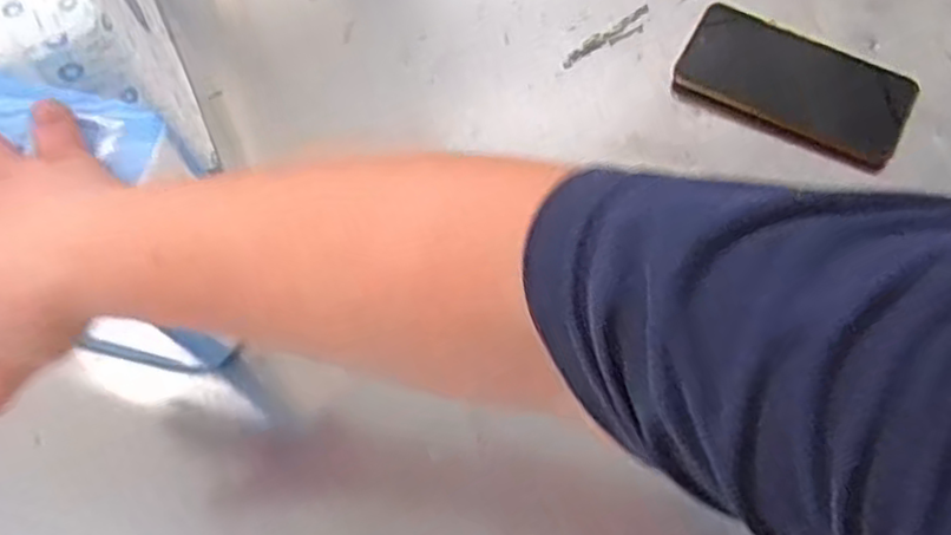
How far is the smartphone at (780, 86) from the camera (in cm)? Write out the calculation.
Edges: (687, 41), (903, 131)
Real size parallel to the image plane ≈ 16.1 cm
Size in the image = √((903 - 687)² + (131 - 41)²) = 234 px
Focal length ≈ 810 px
Depth = focal length · real size / size in the image = 810 · 16.1 / 234 = 55.7 cm
